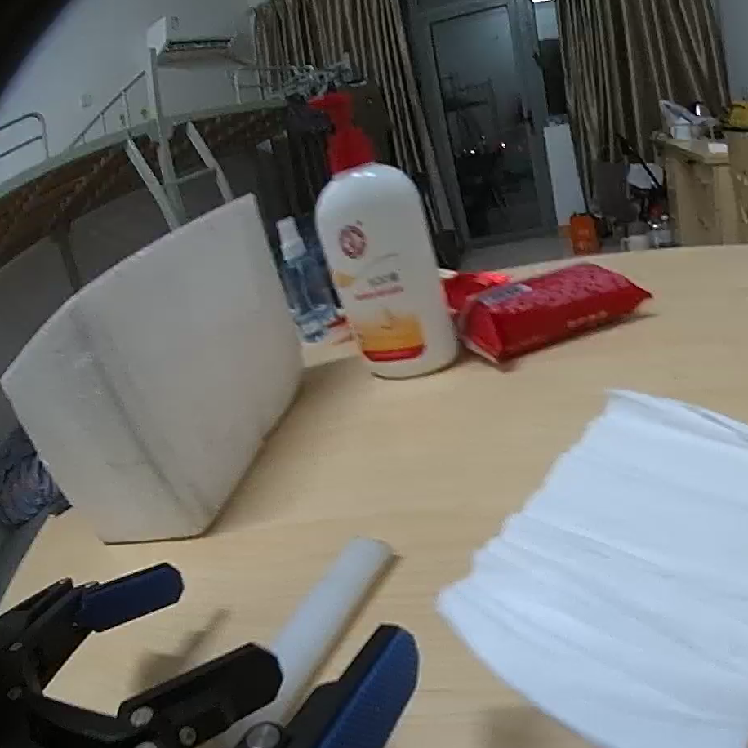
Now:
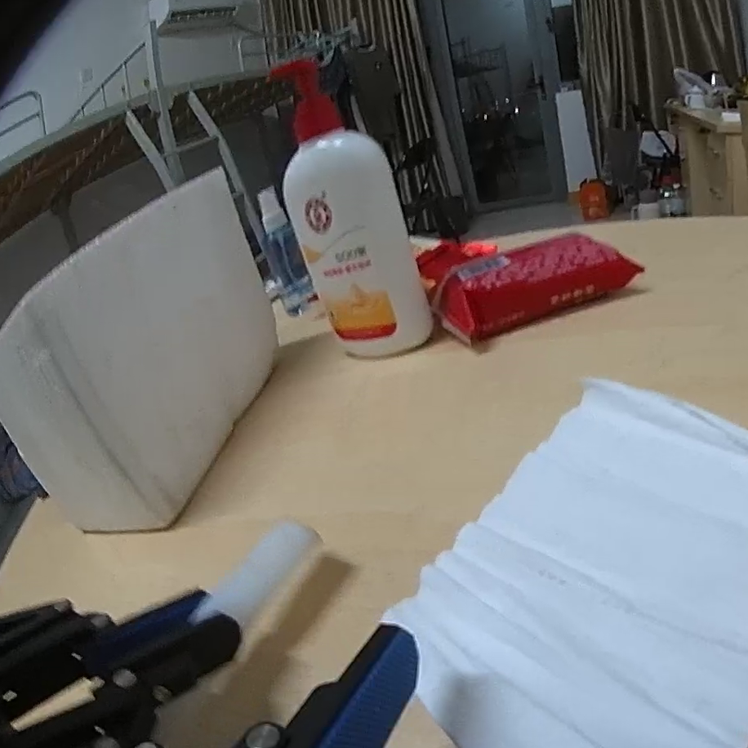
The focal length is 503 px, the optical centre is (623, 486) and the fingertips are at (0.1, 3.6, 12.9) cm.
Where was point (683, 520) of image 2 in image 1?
[706, 504]
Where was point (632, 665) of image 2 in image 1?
[673, 620]
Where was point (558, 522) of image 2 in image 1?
[596, 509]
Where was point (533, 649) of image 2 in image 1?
[584, 613]
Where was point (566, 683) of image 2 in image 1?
[617, 638]
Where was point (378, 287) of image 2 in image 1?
[408, 310]
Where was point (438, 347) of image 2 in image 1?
[463, 367]
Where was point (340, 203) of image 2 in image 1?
[375, 231]
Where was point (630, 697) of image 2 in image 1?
[674, 646]
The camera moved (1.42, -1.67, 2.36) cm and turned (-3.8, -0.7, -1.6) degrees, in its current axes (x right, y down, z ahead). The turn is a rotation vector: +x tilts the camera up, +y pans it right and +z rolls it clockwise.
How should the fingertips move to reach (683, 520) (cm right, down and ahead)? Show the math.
Match in image 1: (706, 504)
Lens distortion: small
Corrected for the turn = (706, 504) rotated by (3.8, 0.7, 1.6) degrees = (712, 473)
Shift in y = 473 - 520 = -47 px
Pixels from centre = 473 - 486 = -13 px
Depth = (focal length * move down - pixels from centre * move ahead) / shift = (503 * (-1.67) - (-13) * 2.36) / (-47) = (-840.01 - (-30.68)) / (-47) = -809.33 / (-47) = 17.2 cm
Right of the camera = (x - centre x) * depth / focal length = (683 - 623) * 17.2 / 503 = 2.1 cm
Down from the camera = (y - centre y) * depth / focal length = (520 - 486) * 17.2 / 503 = 1.2 cm
From the fingertips = (right, down, depth) - fingertips = (2.1, 1.2, 17.2) - (0.1, 3.6, 12.9) = (2.0, -2.4, 4.3) cm
Between the fingers? no
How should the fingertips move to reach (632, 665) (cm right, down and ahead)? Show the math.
Match in image 1: (673, 620)
Lens distortion: small
Corrected for the turn = (673, 620) rotated by (3.8, 0.7, 1.6) degrees = (675, 586)
Shift in y = 586 - 665 = -79 px
Pixels from centre = 586 - 486 = 100 px
Depth = (focal length * move down - pixels from centre * move ahead) / shift = (503 * (-1.67) - 100 * 2.36) / (-79) = (-840.01 - 236) / (-79) = -1076.01 / (-79) = 13.6 cm
Right of the camera ~ 0.3 cm
Down from the camera ~ 5.1 cm
From the fingertips = (right, down, depth) - fingertips = (0.3, 5.1, 13.6) - (0.1, 3.6, 12.9) = (0.2, 1.5, 0.7) cm
Between the fingers? maybe
